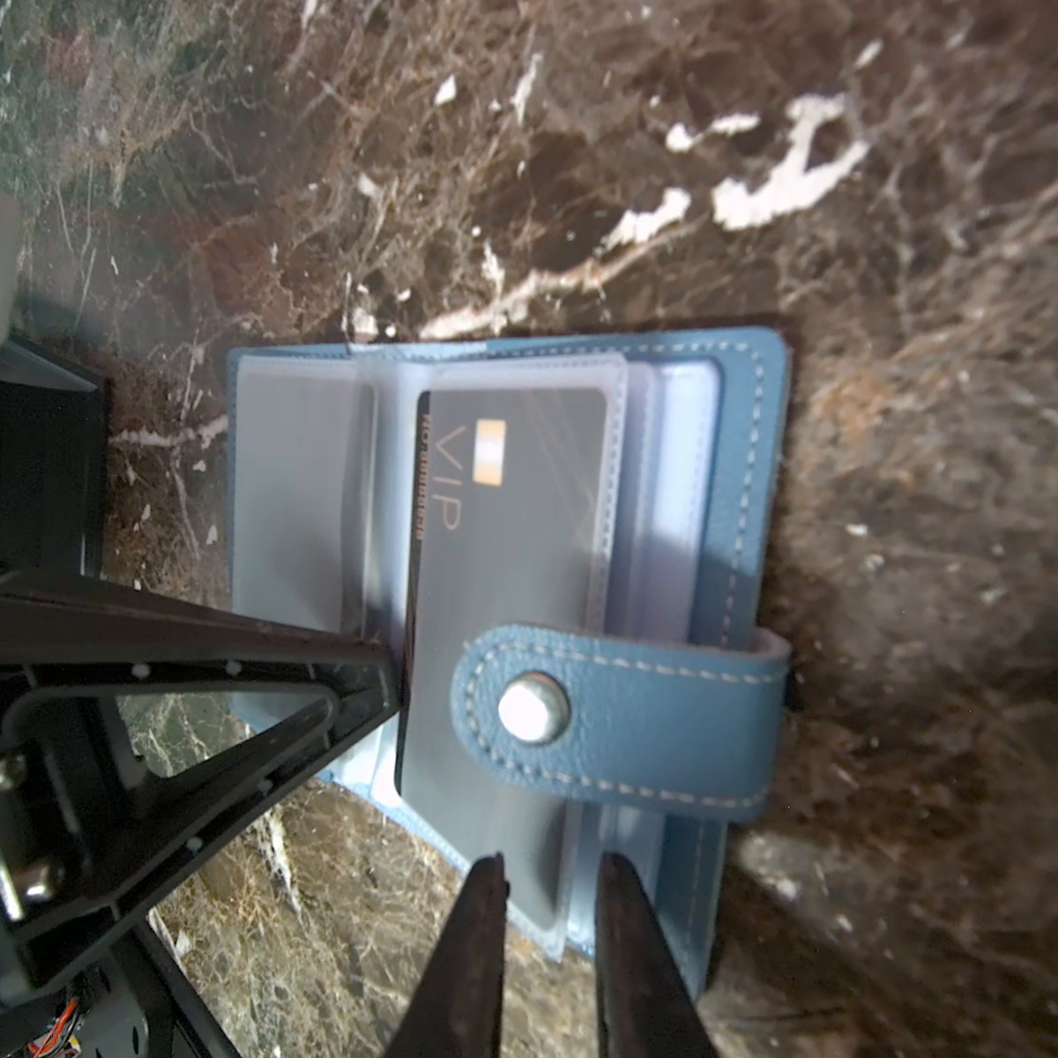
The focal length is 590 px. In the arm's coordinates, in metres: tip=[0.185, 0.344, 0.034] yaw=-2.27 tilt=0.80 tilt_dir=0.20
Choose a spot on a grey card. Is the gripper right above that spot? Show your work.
Grey card: pixel (507, 519)
Where the gripper would land: (572, 864)
Gap right in the picture ≈ -0.014 m
Gap up in the picture ≈ 0.055 m
Picture right, in the arm's axes = (cos(yaw), sin(yaw)) = (cos(-2.27), sin(-2.27)) = (-0.644, -0.765)
Picture up, in the arm's axes = (-sin(yaw), cos(yaw)) = (0.765, -0.644)
Move = gap right × picture right + gap up × picture up = -0.014 × (-0.644, -0.765) + 0.055 × (0.765, -0.644) = (0.051, -0.025) m
New position = tip + move = (0.185, 0.344) + (0.051, -0.025) = (0.236, 0.319) m
Distance to move = √(0.051² + (-0.025)²) = 0.057 m
Lined up (within 0.02 m)? 0.057 ≥ 0.02, so no
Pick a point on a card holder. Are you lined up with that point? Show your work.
Card holder: pixel (324, 402)
Where the gripper would land: (572, 864)
Gap right in the picture ≈ -0.070 m
Gap up in the picture ≈ 0.083 m
Picture right, in the arm's axes = (cos(yaw), sin(yaw)) = (cos(-2.27), sin(-2.27)) = (-0.644, -0.765)
Picture up, in the arm's axes = (-sin(yaw), cos(yaw)) = (0.765, -0.644)
Move = gap right × picture right + gap up × picture up = -0.070 × (-0.644, -0.765) + 0.083 × (0.765, -0.644) = (0.109, 0.000) m
New position = tip + move = (0.185, 0.344) + (0.109, 0.000) = (0.294, 0.344) m
Distance to move = √(0.109² + 0.000²) = 0.109 m
Lined up (within 0.02 m)? 0.109 ≥ 0.02, so no
